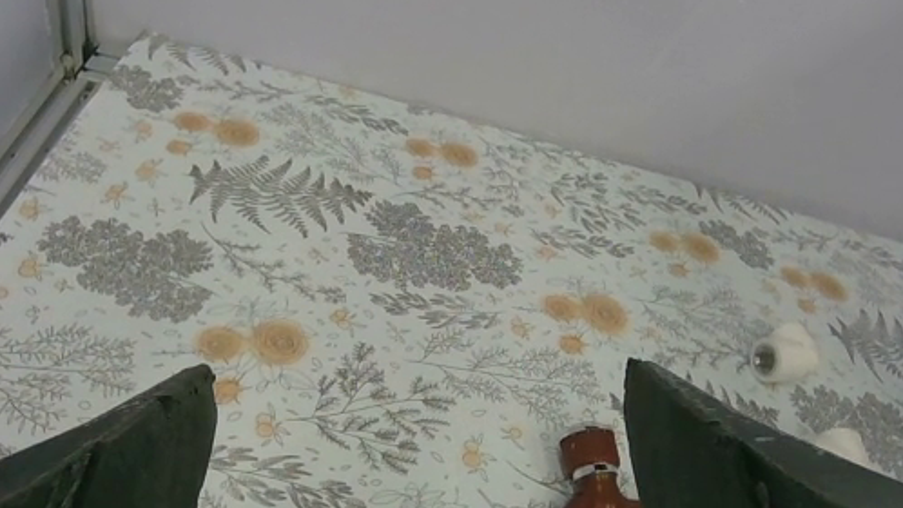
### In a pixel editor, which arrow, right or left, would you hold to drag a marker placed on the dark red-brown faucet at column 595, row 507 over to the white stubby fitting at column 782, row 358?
Right.

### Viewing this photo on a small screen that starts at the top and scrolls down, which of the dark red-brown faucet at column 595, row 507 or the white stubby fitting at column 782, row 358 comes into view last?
The dark red-brown faucet.

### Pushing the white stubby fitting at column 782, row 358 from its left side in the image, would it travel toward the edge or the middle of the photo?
The edge.

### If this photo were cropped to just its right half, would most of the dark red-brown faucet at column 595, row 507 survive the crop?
Yes.

